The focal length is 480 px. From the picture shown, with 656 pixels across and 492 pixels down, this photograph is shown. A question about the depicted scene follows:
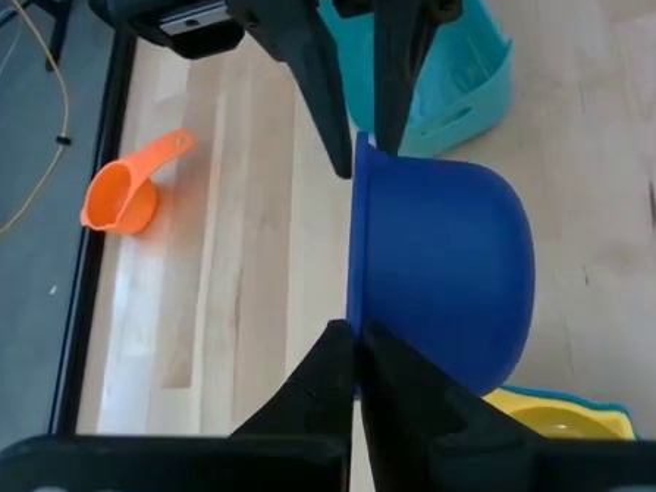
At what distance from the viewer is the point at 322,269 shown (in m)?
0.360

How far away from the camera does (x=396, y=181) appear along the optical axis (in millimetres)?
123

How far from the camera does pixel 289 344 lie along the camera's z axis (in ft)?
1.163

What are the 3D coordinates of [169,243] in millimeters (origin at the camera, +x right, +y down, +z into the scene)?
(-154, -3, 453)

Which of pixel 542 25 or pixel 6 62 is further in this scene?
pixel 6 62

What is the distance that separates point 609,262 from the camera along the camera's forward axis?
0.270 m

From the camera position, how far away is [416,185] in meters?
0.123

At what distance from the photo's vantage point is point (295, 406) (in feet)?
0.216

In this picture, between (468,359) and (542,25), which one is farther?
(542,25)

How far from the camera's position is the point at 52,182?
2.316m

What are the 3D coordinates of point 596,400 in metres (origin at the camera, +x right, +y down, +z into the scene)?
(0.141, 0.081, 0.253)

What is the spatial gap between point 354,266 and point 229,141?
37.2 centimetres

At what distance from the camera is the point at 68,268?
2.036 m

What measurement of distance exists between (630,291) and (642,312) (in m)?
0.012

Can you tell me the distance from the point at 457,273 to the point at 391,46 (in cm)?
9.9

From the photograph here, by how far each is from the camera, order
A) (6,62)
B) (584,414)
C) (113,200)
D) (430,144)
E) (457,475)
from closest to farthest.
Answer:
(457,475) → (584,414) → (430,144) → (113,200) → (6,62)

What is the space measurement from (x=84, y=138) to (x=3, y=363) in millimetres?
1116

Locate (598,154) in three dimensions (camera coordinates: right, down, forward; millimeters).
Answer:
(161, -54, 290)

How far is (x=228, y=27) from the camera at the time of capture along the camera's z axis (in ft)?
0.751

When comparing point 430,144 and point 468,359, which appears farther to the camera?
point 430,144

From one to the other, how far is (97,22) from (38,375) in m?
1.896

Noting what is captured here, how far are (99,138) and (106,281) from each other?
6.82 inches

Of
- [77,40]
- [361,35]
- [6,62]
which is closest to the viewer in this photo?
[361,35]
